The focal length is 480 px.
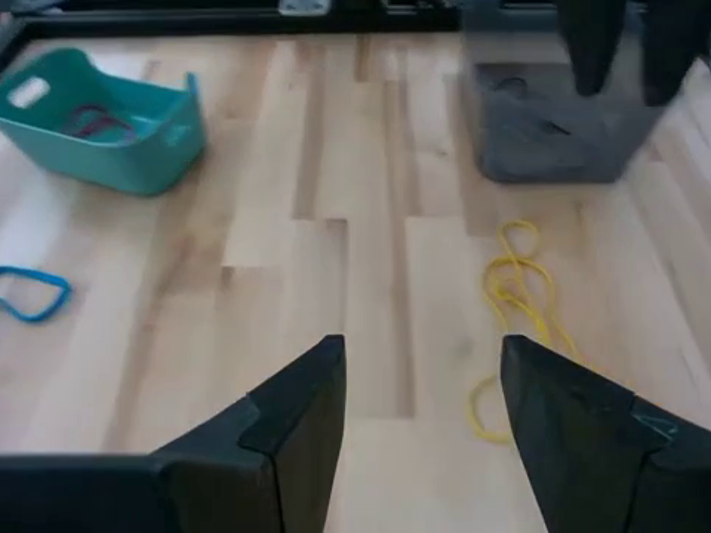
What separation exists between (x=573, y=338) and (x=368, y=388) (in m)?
0.13

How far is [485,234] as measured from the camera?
1.148ft

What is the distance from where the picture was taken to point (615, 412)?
0.218 feet

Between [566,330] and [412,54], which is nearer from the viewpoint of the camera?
[566,330]

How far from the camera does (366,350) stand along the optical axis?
11.74 inches

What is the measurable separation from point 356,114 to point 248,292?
20.8cm

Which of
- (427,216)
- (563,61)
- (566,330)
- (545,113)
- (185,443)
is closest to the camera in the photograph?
(185,443)

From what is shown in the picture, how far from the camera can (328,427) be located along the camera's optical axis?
0.280ft

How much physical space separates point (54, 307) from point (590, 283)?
36.0 centimetres

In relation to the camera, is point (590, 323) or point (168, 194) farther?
point (168, 194)

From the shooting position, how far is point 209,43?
0.53 metres

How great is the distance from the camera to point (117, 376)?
0.30m

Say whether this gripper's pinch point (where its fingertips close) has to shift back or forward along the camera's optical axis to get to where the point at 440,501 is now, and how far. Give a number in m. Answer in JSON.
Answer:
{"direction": "forward", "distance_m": 0.134}

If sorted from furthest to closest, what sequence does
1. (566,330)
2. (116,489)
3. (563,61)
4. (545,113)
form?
(563,61)
(545,113)
(566,330)
(116,489)

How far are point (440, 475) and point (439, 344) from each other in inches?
3.09

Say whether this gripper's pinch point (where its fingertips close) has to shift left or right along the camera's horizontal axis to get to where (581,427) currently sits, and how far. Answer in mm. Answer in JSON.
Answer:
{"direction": "right", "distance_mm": 18}

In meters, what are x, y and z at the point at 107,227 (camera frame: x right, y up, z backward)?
(-0.187, 0.030, -0.372)

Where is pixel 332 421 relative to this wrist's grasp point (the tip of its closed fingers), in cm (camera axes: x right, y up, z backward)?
(-2.0, -0.9, 1.9)

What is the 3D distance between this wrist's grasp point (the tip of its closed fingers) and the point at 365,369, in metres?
0.19

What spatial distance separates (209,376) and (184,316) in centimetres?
5.0

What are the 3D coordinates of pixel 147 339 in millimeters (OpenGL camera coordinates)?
(-132, -47, -312)

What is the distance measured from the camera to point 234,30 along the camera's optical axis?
1.775ft

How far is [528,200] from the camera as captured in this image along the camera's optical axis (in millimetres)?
369

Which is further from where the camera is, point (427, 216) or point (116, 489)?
point (427, 216)

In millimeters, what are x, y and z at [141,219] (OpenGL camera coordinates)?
(-163, 36, -376)

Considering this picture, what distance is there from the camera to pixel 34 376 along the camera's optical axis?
0.984 ft

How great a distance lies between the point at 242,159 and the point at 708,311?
0.37 m
